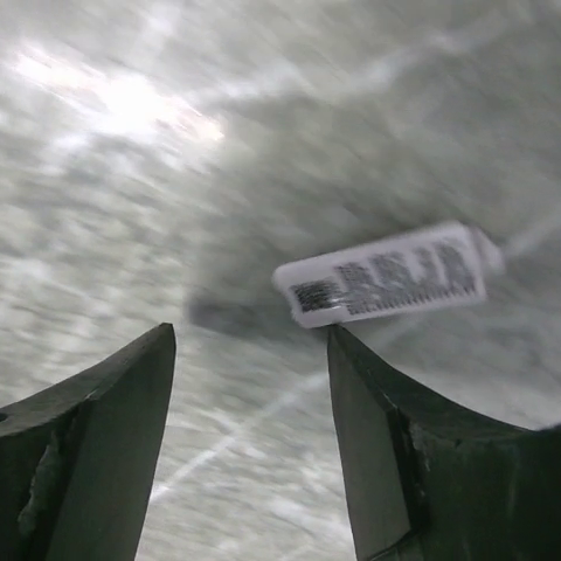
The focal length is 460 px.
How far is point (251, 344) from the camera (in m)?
0.160
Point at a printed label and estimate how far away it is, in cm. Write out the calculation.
Position in the image: (435, 268)
Opposite edges: (279, 289), (500, 257)
Span in the image = sqrt((500 - 279)**2 + (289 - 257)**2) = 223 px
Real span ~ 6.4 cm
Distance from the camera = focal length * real span / span in the image = 460 * 6.4 / 223 = 13.2 cm
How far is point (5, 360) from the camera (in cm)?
19.2
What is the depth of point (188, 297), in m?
0.154
